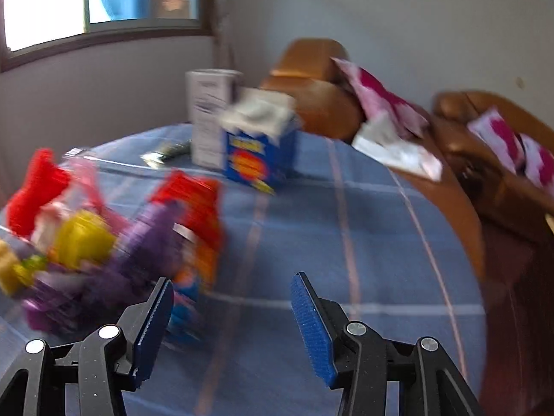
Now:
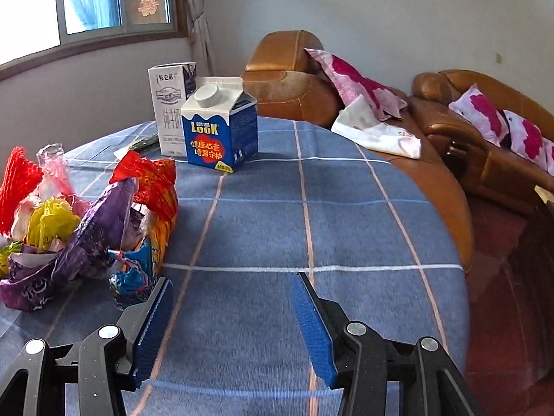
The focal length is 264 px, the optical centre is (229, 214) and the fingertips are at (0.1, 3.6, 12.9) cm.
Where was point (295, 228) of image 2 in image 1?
[337, 261]
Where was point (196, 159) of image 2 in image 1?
[233, 174]
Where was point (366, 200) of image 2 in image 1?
[402, 233]
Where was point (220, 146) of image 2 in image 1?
[261, 164]
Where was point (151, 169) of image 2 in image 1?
[197, 191]
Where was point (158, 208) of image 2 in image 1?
[204, 234]
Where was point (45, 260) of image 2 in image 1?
[76, 282]
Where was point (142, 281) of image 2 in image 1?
[192, 318]
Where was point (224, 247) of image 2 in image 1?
[269, 278]
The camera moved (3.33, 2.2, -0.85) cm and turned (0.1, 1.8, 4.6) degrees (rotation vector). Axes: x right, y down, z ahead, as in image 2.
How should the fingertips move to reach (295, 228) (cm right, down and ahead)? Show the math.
Same point in image 1: (337, 261)
Lens distortion: too large to triangulate
Depth by eye ≈ 22.4 cm
Right of the camera = (x - centre x) * depth / focal length = (295 - 229) * 22.4 / 264 = 5.6 cm
Down from the camera = (y - centre y) * depth / focal length = (228 - 214) * 22.4 / 264 = 1.2 cm
Offset = (right, down, depth) - fingertips = (5.6, 1.2, 22.4) - (0.1, 3.6, 12.9) = (5.5, -2.4, 9.5) cm
Is that point where the fingertips would close? no
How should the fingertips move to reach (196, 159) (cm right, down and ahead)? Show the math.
Same point in image 1: (233, 174)
Lens distortion: small
Without the rotation = (233, 174) rotated by (-0.1, -1.8, -4.6) degrees = (222, 175)
Parallax in x = 222 - 196 = 26 px
Pixels from centre = 222 - 229 = -7 px
Depth = (focal length * move right - pixels from centre * move ahead) / parallax = (264 * 3.33 - (-7) * (-0.85)) / 26 = (879.12 - 5.95) / 26 = 873.17 / 26 = 33.6 cm
Right of the camera = (x - centre x) * depth / focal length = (196 - 229) * 33.6 / 264 = -4.2 cm
Down from the camera = (y - centre y) * depth / focal length = (159 - 214) * 33.6 / 264 = -7.0 cm
Offset = (right, down, depth) - fingertips = (-4.2, -7.0, 33.6) - (0.1, 3.6, 12.9) = (-4.3, -10.6, 20.7) cm
Is that point where the fingertips would close? no
